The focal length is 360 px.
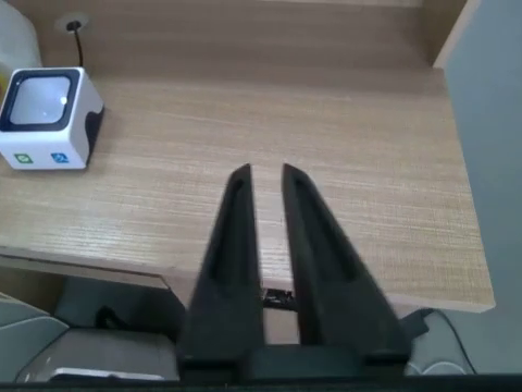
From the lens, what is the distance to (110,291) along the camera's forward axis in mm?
995

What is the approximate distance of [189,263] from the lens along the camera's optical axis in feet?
1.16

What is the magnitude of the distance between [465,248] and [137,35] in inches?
20.59

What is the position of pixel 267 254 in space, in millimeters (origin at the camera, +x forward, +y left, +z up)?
(368, -7, -59)

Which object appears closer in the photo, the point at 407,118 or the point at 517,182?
the point at 407,118

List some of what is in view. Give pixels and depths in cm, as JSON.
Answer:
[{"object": "scanner", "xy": [47, 114], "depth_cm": 38.5}]

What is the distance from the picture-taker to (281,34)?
541mm

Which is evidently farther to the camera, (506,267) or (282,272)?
(506,267)

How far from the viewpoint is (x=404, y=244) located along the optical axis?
0.38m

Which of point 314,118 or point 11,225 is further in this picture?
point 314,118

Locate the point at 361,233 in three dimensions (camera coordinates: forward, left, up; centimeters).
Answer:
(38.6, -10.6, -4.0)

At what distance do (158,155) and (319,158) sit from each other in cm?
19.1

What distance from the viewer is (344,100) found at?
476mm

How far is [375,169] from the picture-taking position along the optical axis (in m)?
0.43

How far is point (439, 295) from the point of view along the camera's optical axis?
0.36 meters

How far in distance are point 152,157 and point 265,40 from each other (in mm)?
257

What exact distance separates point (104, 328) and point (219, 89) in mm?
775

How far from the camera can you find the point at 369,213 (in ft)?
1.30
